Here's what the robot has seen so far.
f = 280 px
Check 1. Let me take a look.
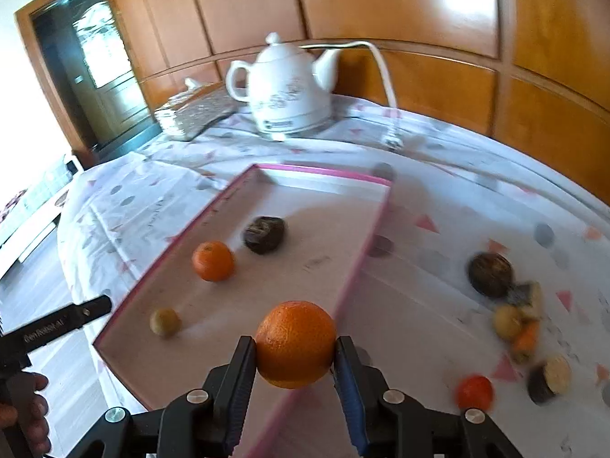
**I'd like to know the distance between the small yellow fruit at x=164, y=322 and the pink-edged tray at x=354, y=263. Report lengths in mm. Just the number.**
173

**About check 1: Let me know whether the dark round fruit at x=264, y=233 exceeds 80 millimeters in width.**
no

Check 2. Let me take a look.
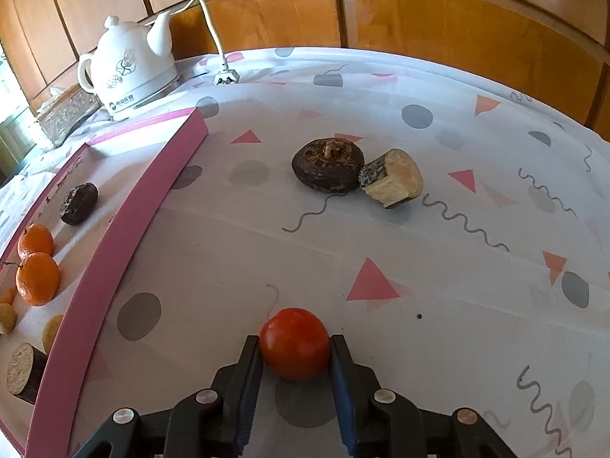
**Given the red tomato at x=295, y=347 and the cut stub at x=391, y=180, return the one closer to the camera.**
red tomato

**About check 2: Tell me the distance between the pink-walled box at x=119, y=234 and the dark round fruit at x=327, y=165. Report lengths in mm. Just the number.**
140

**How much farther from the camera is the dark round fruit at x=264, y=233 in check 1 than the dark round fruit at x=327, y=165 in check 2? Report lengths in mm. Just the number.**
100

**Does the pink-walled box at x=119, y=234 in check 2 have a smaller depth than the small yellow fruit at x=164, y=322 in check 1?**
yes

